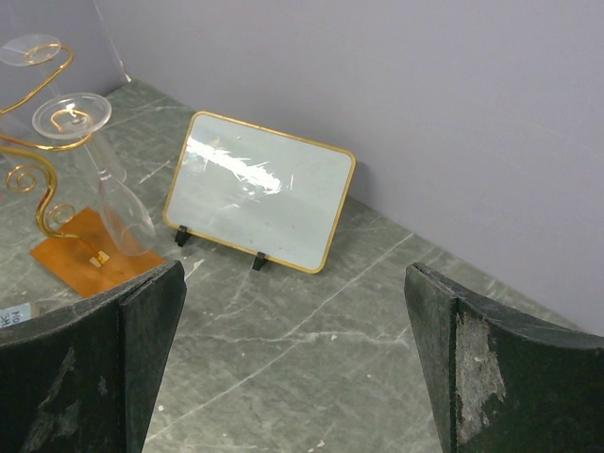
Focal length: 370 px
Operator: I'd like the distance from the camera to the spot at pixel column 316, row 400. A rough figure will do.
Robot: 53 cm.
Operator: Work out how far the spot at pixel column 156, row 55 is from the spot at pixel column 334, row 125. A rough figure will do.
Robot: 46 cm.
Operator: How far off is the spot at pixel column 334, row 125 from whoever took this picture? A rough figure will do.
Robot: 63 cm.
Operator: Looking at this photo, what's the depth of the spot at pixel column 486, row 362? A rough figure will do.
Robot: 9 cm.
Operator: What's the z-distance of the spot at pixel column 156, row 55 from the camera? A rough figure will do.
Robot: 81 cm.
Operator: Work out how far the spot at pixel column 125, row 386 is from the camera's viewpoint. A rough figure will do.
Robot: 10 cm.
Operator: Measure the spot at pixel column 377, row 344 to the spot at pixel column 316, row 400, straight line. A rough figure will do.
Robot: 13 cm.
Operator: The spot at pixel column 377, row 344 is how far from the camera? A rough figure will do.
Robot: 58 cm.
